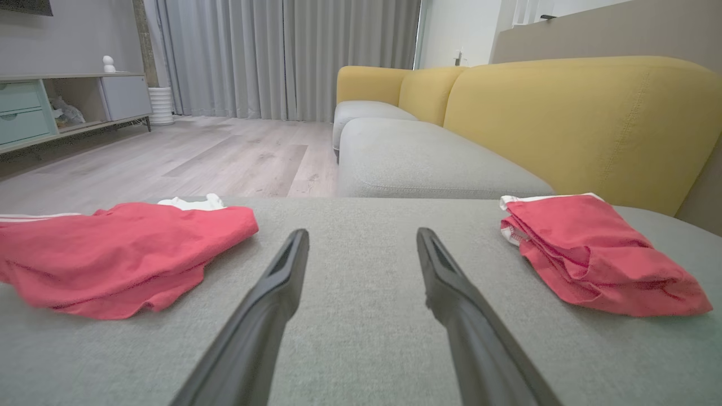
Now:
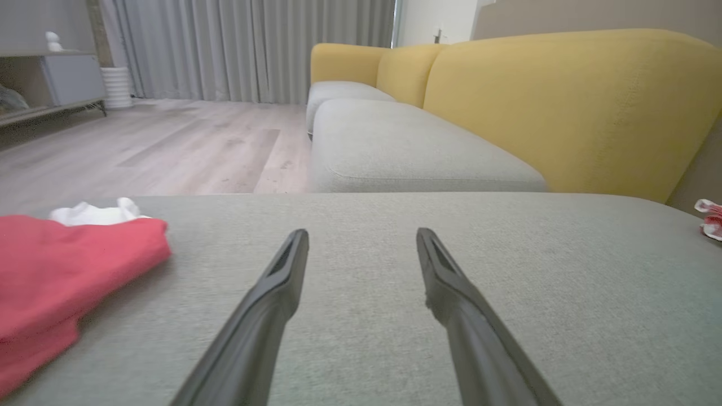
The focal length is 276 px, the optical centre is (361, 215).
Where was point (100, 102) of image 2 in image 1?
[145, 118]
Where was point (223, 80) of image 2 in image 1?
[254, 100]
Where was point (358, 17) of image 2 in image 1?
[382, 41]
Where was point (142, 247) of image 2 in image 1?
[241, 223]
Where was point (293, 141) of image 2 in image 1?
[319, 156]
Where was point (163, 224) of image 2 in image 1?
[251, 210]
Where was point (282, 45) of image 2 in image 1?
[310, 68]
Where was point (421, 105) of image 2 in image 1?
[441, 123]
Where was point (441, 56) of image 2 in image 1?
[460, 78]
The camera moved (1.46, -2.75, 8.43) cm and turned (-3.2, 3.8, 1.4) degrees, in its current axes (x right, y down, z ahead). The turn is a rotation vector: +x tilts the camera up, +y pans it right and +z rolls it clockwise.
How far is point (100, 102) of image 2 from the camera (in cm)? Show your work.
Match in image 1: (145, 118)
Lens distortion: too large to triangulate
Depth ≈ 215.8 cm
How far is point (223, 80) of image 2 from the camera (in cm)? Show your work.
Match in image 1: (254, 100)
Lens distortion: small
Without the rotation = (254, 100) rotated by (3.2, -3.8, -1.4) degrees = (226, 81)
Disparity in x = 226 − 223 = 3 px, too small to triangulate
Depth ≈ 313.1 cm
